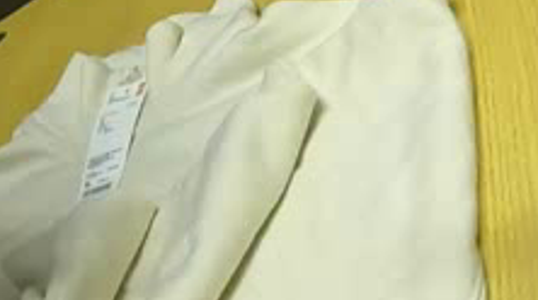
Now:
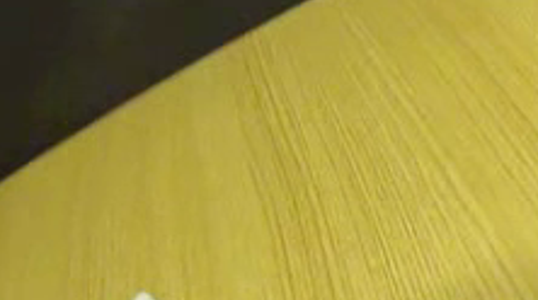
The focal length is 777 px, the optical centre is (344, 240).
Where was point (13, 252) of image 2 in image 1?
out of view
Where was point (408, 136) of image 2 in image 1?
out of view
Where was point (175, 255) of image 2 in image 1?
out of view
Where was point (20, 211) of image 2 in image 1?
out of view
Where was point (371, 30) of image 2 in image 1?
out of view
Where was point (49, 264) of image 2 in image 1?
out of view
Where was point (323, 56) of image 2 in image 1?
out of view
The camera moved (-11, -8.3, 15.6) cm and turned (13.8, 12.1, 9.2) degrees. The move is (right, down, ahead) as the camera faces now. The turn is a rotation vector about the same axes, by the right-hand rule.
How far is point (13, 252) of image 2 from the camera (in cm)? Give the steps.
In image 1: out of view, so can't triangulate
Depth ≈ 47.0 cm
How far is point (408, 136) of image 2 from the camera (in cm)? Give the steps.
In image 1: out of view, so can't triangulate
Depth ≈ 37.0 cm
